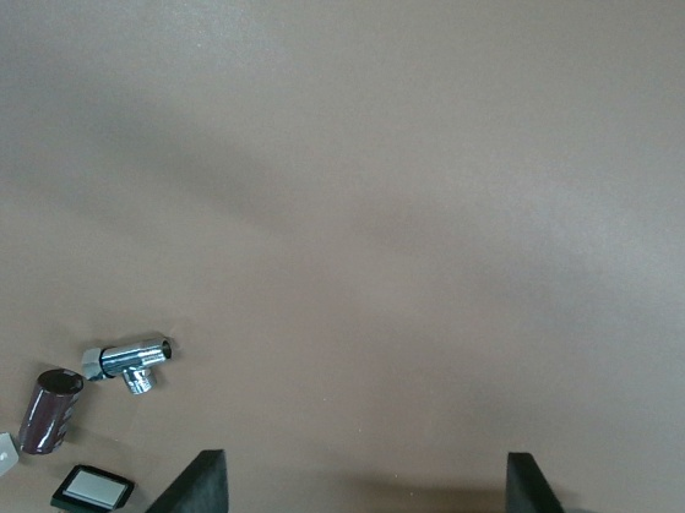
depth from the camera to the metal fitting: Roughly 346 millimetres
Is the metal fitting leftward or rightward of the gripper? Left
